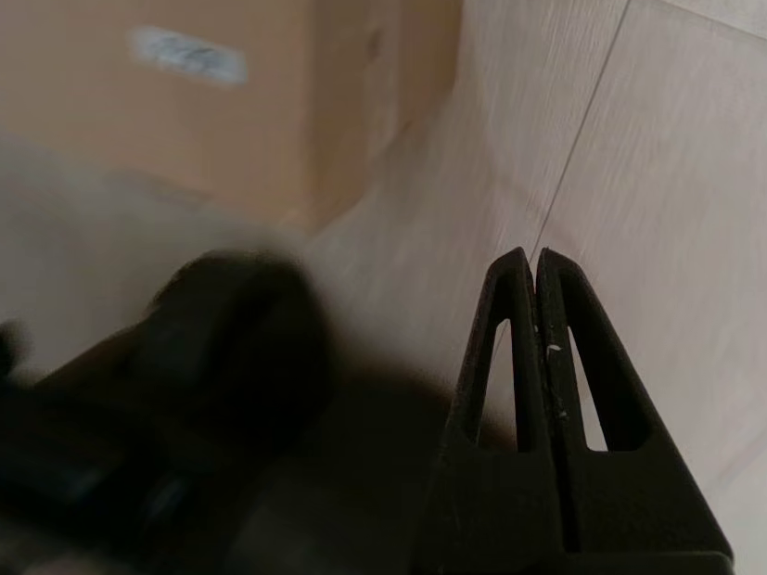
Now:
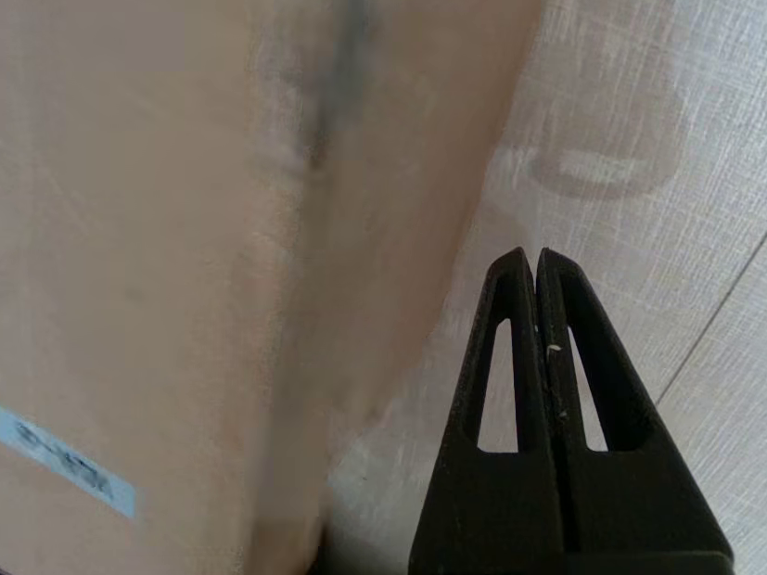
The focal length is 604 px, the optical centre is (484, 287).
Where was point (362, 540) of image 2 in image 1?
[361, 329]
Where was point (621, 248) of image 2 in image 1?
[529, 28]
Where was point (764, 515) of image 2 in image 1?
[654, 253]
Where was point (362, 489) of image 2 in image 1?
[357, 279]
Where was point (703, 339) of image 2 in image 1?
[594, 102]
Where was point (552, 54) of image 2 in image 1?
out of view
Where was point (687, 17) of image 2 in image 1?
out of view
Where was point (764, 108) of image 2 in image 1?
out of view
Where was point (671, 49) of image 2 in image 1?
out of view
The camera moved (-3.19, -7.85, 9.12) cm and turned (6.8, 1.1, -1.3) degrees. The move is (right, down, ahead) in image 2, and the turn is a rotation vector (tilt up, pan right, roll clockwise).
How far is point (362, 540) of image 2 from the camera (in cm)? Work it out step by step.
Same point in image 1: (361, 329)
Lens distortion: small
Without the rotation = (361, 329) rotated by (-6.8, -1.1, 1.3) degrees = (345, 399)
Shift in y = 399 − 540 = -141 px
Pixels from centre = 399 − 287 = 112 px
Depth = (focal length × move down − pixels from centre × move ahead) ÷ shift = (604 × (-7.85) − 112 × 9.12) ÷ (-141) = (-4741.4 − 1021.44) ÷ (-141) = -5762.84 ÷ (-141) = 40.9 cm
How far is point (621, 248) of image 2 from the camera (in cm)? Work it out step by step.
Same point in image 1: (529, 28)
Lens distortion: small
Without the rotation = (529, 28) rotated by (-6.8, -1.1, 1.3) degrees = (521, 110)
Shift in y = 110 − 248 = -138 px
Pixels from centre = 110 − 287 = -177 px
Depth = (focal length × move down − pixels from centre × move ahead) ÷ shift = (604 × (-7.85) − (-177) × 9.12) ÷ (-138) = (-4741.4 − (-1614.24)) ÷ (-138) = -3127.16 ÷ (-138) = 22.7 cm
